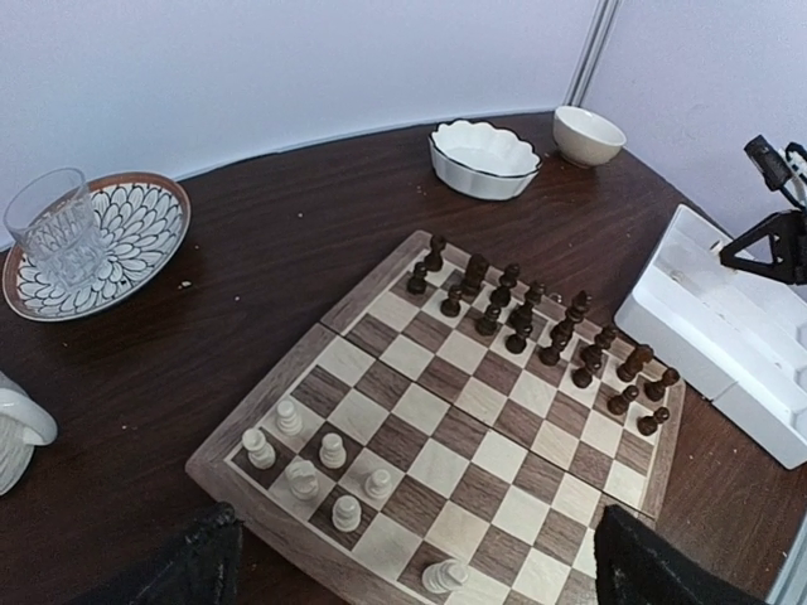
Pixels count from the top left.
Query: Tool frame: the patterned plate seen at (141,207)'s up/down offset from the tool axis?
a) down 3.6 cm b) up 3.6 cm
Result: b)
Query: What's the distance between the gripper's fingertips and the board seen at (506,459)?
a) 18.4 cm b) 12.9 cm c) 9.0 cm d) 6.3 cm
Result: a)
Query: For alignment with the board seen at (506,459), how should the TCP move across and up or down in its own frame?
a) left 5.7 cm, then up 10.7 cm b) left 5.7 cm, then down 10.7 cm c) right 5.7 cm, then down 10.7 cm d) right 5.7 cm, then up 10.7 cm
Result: c)
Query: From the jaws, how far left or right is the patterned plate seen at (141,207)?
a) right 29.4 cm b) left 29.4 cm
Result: b)
